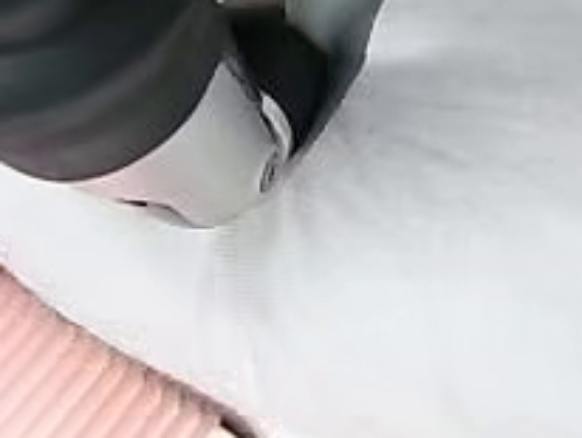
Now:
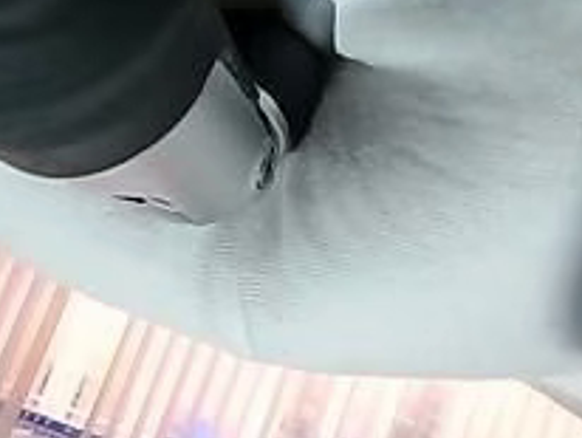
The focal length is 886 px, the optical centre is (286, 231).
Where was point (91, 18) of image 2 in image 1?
on the gripper
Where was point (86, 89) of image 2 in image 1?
on the gripper
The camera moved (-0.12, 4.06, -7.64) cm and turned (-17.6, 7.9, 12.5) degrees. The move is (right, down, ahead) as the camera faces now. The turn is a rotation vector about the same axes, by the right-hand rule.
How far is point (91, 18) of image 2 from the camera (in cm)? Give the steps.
In image 1: it moves with the camera, so can't triangulate
Depth ≈ 8.7 cm
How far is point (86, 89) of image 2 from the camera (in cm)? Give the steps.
In image 1: it moves with the camera, so can't triangulate
Depth ≈ 9.2 cm
